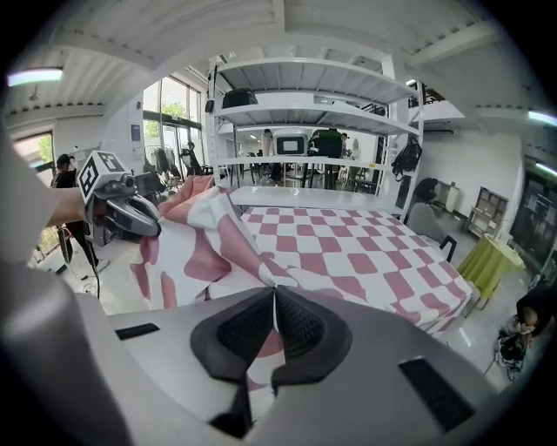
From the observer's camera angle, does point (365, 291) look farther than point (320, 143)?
No

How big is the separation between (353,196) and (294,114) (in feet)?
3.813

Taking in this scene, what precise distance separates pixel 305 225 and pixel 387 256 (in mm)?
319

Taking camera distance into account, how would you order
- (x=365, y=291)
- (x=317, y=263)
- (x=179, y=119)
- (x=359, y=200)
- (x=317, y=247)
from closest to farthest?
(x=365, y=291) < (x=317, y=263) < (x=317, y=247) < (x=359, y=200) < (x=179, y=119)

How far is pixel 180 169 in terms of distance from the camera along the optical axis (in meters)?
4.131

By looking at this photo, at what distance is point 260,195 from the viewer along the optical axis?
137.7cm

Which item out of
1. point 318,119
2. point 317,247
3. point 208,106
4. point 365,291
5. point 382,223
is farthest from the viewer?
point 318,119

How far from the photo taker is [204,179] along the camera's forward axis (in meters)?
1.717

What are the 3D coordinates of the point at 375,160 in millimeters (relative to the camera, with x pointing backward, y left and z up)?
(-2995, -2780, 1705)

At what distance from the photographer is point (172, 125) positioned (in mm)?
3570

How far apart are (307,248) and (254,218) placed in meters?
0.298

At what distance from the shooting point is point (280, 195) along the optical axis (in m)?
1.388

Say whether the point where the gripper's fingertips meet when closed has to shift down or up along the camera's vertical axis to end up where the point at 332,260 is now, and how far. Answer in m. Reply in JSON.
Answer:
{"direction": "down", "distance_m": 0.056}

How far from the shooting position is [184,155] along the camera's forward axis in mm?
2735

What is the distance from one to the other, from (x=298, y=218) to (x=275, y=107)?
900 millimetres

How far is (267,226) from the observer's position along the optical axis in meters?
0.522

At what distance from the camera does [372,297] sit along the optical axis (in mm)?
226

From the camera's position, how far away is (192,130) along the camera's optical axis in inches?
183.00

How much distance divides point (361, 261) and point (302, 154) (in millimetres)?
1023

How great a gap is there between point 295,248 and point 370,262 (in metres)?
0.225

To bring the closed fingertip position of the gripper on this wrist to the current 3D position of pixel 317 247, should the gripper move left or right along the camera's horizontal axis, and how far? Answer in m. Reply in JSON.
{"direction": "right", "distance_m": 0.134}

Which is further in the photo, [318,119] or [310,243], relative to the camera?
[318,119]

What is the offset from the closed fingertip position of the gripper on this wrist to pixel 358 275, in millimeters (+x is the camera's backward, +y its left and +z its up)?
(-180, -212, -83)

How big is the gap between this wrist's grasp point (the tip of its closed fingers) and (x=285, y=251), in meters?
0.281

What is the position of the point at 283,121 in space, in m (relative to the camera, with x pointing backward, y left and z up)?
(-1.297, -0.078, 1.144)

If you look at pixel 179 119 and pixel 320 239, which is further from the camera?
pixel 179 119

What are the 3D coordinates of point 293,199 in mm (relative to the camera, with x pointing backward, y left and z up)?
(-1291, -171, 222)
